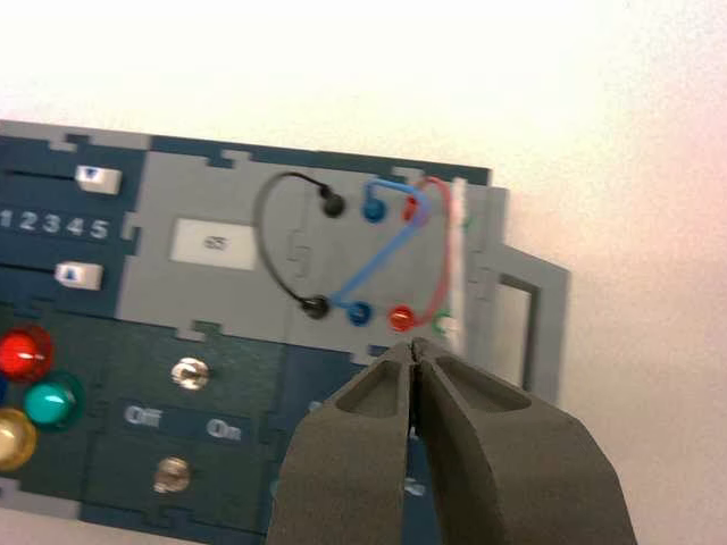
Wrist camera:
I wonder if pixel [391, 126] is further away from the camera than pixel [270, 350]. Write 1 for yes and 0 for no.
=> 1
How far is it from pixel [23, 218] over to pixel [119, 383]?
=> Close to 11.5 centimeters.
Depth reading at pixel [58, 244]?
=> That's 28.5 centimeters.
